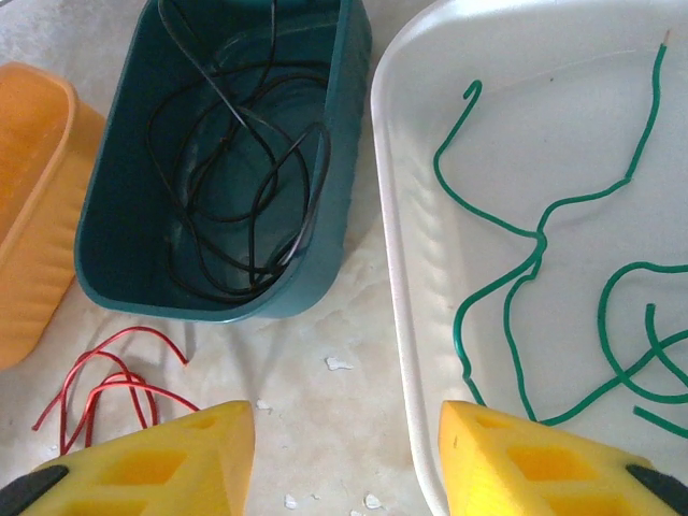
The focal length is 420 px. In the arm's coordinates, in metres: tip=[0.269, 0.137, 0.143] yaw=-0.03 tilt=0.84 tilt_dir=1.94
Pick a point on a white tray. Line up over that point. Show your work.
White tray: pixel (399, 226)
Spot straight below the gripper: (421, 411)
Offset right in the image ≈ -0.005 m
Offset up in the image ≈ 0.074 m
Image right, in the arm's axes = (cos(yaw), sin(yaw)) = (cos(-0.03), sin(-0.03)) = (1.000, -0.030)
Image up, in the arm's axes = (-sin(yaw), cos(yaw)) = (0.030, 1.000)
Move = offset right × image right + offset up × image up = -0.005 × (1.000, -0.030) + 0.074 × (0.030, 1.000) = (-0.003, 0.074) m
New position = tip + move = (0.269, 0.137) + (-0.003, 0.074) = (0.266, 0.211) m
Distance to move = √((-0.003)² + 0.074²) = 0.074 m
Already lined up (within 0.02 m)? 0.074 ≥ 0.02, so no
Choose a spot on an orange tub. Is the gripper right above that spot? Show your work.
Orange tub: pixel (32, 215)
Spot straight below the gripper: (421, 411)
Offset right in the image ≈ -0.262 m
Offset up in the image ≈ 0.124 m
Image right, in the arm's axes = (cos(yaw), sin(yaw)) = (cos(-0.03), sin(-0.03)) = (1.000, -0.030)
Image up, in the arm's axes = (-sin(yaw), cos(yaw)) = (0.030, 1.000)
Move = offset right × image right + offset up × image up = -0.262 × (1.000, -0.030) + 0.124 × (0.030, 1.000) = (-0.258, 0.132) m
New position = tip + move = (0.269, 0.137) + (-0.258, 0.132) = (0.011, 0.269) m
Distance to move = √((-0.258)² + 0.132²) = 0.290 m
Lined up (within 0.02 m)? 0.290 ≥ 0.02, so no
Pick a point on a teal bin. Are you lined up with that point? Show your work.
Teal bin: pixel (108, 253)
Spot straight below the gripper: (421, 411)
Offset right in the image ≈ -0.194 m
Offset up in the image ≈ 0.090 m
Image right, in the arm's axes = (cos(yaw), sin(yaw)) = (cos(-0.03), sin(-0.03)) = (1.000, -0.030)
Image up, in the arm's axes = (-sin(yaw), cos(yaw)) = (0.030, 1.000)
Move = offset right × image right + offset up × image up = -0.194 × (1.000, -0.030) + 0.090 × (0.030, 1.000) = (-0.191, 0.096) m
New position = tip + move = (0.269, 0.137) + (-0.191, 0.096) = (0.078, 0.233) m
Distance to move = √((-0.191)² + 0.096²) = 0.214 m
Lined up (within 0.02 m)? 0.214 ≥ 0.02, so no
